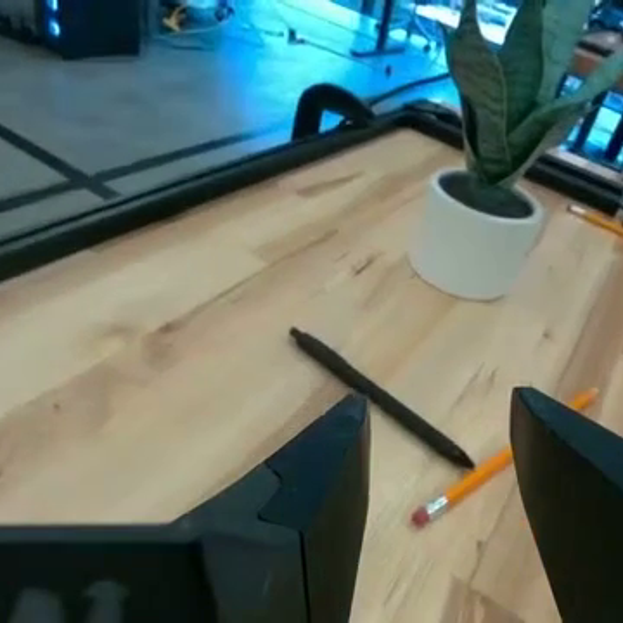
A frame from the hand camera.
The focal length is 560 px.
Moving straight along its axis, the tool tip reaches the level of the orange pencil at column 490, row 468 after 18 centimetres.
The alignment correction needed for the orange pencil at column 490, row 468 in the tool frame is 5 centimetres right and 14 centimetres down.
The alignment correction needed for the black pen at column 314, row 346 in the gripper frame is 6 centimetres left and 9 centimetres down.
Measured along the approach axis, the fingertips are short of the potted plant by 33 centimetres.
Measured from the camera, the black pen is 36 centimetres away.
